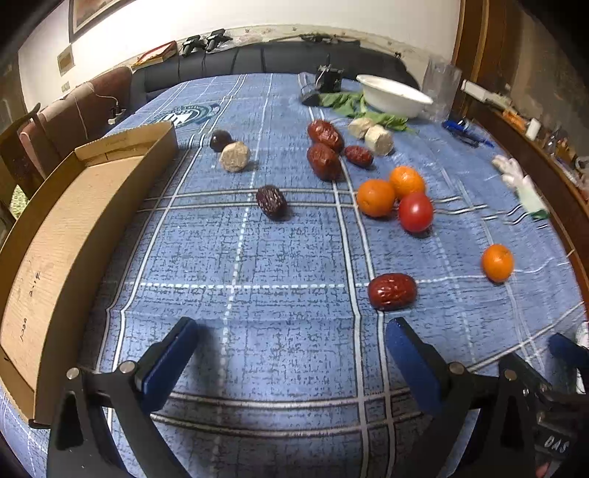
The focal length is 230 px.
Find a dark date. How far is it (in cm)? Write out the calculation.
Position in the image: (271, 199)
Endpoints: (260, 207), (283, 196)
Size in pixels = √((283 − 260)² + (207 − 196)²) = 25 px
Real size ≈ 1.8 cm
Depth = focal length × real size / size in pixels = 230 × 1.8 / 25 = 16.6 cm
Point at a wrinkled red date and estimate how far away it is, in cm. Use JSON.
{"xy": [389, 291], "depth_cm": 11.3}
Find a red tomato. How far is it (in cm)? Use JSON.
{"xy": [416, 210], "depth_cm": 14.2}
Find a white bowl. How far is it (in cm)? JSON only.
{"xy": [391, 97], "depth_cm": 27.4}
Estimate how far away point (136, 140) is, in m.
0.202
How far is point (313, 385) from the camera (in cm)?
9.7
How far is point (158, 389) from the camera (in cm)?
6.1
